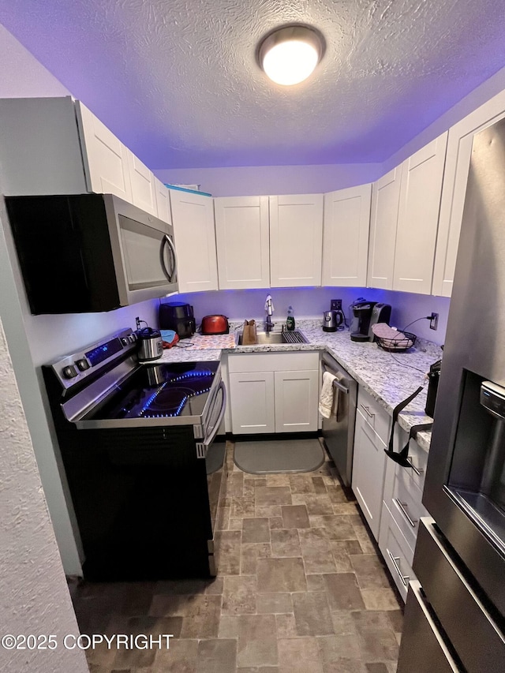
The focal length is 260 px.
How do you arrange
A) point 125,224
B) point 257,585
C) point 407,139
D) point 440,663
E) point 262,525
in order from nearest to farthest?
point 440,663 → point 125,224 → point 257,585 → point 262,525 → point 407,139

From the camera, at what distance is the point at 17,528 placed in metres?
0.43

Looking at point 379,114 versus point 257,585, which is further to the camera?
point 379,114

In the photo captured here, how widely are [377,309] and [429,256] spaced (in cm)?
80

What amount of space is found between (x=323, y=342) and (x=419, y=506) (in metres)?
1.35

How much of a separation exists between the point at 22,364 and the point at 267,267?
1.91m

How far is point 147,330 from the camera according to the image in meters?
1.93

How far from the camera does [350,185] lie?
257cm

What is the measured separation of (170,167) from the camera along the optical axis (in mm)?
2471

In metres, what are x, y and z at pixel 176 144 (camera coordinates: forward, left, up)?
(2.04, 0.60, 1.50)

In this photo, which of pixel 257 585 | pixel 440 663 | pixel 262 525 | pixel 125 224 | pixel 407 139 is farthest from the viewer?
pixel 407 139

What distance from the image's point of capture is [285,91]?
1.45 m

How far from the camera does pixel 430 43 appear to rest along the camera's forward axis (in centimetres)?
117

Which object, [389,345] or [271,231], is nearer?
[389,345]

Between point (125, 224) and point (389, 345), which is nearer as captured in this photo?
point (125, 224)

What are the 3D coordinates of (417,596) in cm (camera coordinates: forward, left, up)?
(77, -49, -77)

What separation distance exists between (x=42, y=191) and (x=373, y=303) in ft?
7.57

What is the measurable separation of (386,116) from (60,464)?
9.10 feet

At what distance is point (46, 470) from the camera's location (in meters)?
1.20

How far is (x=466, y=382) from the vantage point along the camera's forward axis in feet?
1.86

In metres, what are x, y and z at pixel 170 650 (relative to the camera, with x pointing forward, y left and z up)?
(1.11, 0.35, -1.33)

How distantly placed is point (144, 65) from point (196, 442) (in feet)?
5.92

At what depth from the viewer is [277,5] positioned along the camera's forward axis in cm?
98
